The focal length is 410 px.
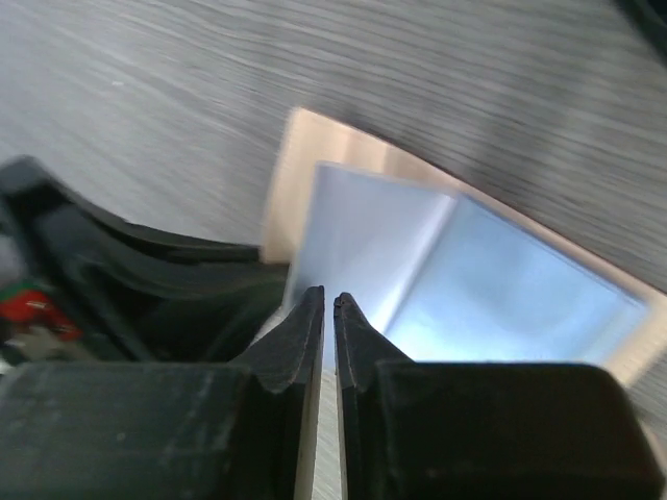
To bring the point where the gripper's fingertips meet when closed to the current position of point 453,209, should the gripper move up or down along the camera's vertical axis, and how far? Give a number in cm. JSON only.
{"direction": "up", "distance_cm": 3.3}

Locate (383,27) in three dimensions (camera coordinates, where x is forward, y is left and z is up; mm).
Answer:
(161, -19, 88)

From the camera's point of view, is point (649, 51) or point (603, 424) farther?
point (649, 51)

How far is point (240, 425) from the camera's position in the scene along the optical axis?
43 millimetres

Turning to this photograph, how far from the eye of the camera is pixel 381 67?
165 millimetres

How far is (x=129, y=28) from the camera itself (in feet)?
0.81

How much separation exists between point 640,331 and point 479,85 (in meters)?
0.10

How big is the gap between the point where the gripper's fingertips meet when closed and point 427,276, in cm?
4.5

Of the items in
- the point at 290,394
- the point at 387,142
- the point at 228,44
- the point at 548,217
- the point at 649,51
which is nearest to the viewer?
the point at 290,394

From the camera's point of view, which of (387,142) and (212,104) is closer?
(387,142)

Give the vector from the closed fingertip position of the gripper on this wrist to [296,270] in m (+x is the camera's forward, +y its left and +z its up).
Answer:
(0.047, 0.016, 0.008)

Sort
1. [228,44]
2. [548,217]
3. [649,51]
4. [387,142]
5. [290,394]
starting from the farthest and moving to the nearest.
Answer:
[228,44] > [387,142] > [548,217] > [649,51] > [290,394]

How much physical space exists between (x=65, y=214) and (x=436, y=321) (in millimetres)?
138

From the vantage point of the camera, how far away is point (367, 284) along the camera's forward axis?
182 millimetres

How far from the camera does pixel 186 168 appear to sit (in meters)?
0.25

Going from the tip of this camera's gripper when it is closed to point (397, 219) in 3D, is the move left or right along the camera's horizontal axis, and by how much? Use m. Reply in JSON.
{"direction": "right", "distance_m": 0.028}

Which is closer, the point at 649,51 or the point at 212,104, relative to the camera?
the point at 649,51

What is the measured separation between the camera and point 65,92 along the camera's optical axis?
304 mm

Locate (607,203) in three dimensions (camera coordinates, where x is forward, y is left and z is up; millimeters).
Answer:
(133, -90, 15)

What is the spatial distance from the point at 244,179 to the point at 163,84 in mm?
82

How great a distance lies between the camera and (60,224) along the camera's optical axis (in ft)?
0.38

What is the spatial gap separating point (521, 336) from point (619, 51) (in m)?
0.10

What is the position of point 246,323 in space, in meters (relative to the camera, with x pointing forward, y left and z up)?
(0.172, 0.037, -0.031)

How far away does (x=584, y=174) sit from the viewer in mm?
135

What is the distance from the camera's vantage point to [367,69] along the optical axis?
168 millimetres

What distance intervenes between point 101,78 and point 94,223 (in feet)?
0.66
